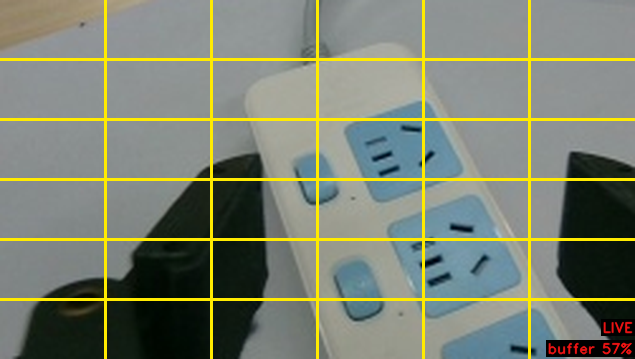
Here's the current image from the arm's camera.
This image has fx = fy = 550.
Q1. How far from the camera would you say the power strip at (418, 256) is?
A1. around 17.7 cm

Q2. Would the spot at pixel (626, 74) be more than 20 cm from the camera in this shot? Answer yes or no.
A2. yes

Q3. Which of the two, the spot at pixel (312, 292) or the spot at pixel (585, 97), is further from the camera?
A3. the spot at pixel (585, 97)

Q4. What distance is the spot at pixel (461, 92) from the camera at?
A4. around 24.2 cm

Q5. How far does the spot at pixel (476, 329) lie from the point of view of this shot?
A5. around 16.5 cm

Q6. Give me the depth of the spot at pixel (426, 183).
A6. around 18.8 cm

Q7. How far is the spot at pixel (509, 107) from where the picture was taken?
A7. around 23.7 cm

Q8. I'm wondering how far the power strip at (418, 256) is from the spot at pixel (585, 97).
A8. around 12.3 cm

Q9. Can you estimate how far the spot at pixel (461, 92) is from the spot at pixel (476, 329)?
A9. around 11.7 cm

